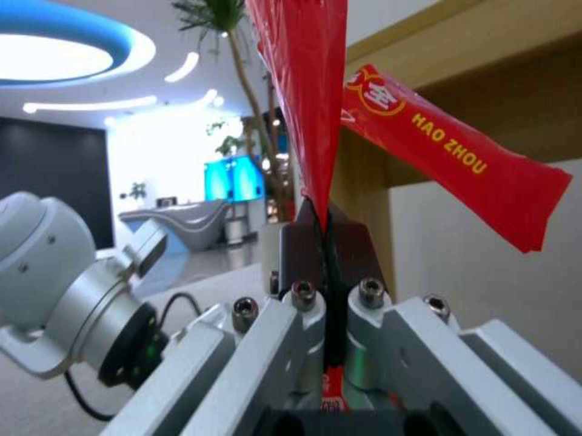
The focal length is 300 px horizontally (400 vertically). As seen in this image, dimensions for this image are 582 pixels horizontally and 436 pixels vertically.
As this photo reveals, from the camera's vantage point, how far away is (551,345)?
3.156ft

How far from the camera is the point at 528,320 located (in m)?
0.993

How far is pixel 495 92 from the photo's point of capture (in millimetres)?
749

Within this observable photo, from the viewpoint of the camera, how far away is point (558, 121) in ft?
2.233

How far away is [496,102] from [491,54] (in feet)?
1.139

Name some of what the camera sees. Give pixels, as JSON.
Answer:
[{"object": "wrapper", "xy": [316, 91]}]

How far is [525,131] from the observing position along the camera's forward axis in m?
0.720

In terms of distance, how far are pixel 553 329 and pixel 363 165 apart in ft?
2.553

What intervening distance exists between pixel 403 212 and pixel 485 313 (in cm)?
40.2

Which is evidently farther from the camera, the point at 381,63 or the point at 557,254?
the point at 557,254

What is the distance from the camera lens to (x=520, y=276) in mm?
998

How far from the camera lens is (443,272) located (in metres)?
1.147

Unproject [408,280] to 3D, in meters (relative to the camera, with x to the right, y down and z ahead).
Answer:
(0.490, 0.201, 1.231)

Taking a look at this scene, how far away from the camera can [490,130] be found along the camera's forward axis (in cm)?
76.0

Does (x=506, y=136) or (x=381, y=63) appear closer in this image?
(x=381, y=63)

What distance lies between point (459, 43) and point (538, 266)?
0.791 meters

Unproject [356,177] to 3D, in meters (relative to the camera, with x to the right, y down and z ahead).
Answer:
(0.167, -0.075, 0.769)

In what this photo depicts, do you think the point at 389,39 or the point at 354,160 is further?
the point at 354,160
